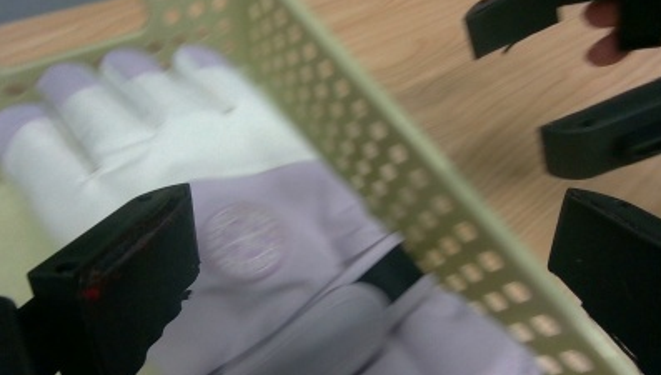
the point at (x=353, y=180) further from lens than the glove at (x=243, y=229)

yes

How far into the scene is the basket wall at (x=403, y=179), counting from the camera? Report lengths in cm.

16.8 centimetres

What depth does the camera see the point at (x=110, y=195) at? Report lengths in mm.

131 millimetres

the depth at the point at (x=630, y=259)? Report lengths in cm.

6.6 centimetres

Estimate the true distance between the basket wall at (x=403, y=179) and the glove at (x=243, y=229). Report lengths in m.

0.076 metres

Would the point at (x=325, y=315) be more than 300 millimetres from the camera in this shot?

no

